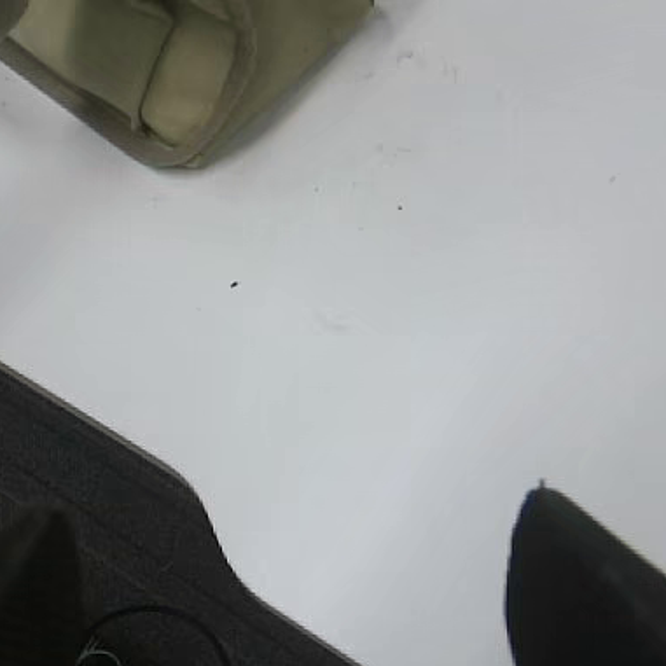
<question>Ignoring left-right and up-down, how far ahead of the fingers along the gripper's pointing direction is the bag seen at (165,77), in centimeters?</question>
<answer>roughly 30.7 cm</answer>
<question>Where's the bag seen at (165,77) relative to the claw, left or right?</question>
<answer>left</answer>
